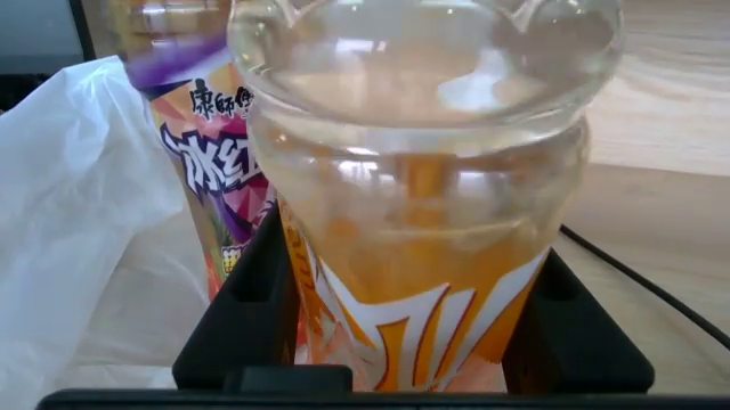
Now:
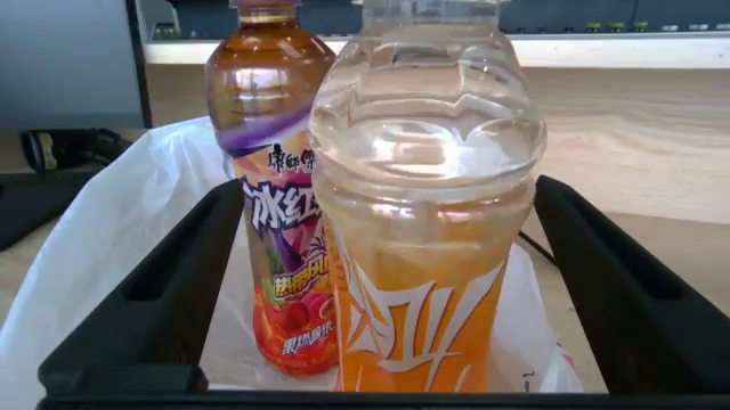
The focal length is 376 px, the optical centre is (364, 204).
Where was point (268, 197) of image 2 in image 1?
[198, 152]
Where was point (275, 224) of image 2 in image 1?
[214, 186]
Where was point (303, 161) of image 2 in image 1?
[240, 103]
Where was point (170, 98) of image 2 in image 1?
hidden
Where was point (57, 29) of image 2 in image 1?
out of view
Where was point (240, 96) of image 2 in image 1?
[145, 9]
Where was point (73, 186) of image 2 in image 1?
hidden
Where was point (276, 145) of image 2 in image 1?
[198, 80]
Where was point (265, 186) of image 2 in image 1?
[191, 137]
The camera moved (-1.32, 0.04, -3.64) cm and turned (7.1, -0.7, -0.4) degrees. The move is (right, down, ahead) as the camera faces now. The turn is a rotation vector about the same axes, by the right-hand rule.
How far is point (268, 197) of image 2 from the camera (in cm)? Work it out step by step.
Same point in image 1: (198, 152)
Lens distortion: small
Without the rotation = (198, 152) rotated by (-7.1, 0.7, 0.4) degrees = (205, 198)
Shift in x = 205 - 268 = -63 px
Pixels from centre = 205 - 364 = -159 px
Depth = (focal length * move right - pixels from centre * move ahead) / shift = (376 * (-1.32) - (-159) * (-3.64)) / (-63) = (-496.32 - 578.76) / (-63) = -1075.08 / (-63) = 17.1 cm
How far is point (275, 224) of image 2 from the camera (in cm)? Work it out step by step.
Same point in image 1: (214, 186)
Lens distortion: small
Without the rotation = (214, 186) rotated by (-7.1, 0.7, 0.4) degrees = (219, 232)
Shift in x = 219 - 275 = -56 px
Pixels from centre = 219 - 364 = -145 px
Depth = (focal length * move right - pixels from centre * move ahead) / shift = (376 * (-1.32) - (-145) * (-3.64)) / (-56) = (-496.32 - 527.8) / (-56) = -1024.12 / (-56) = 18.3 cm
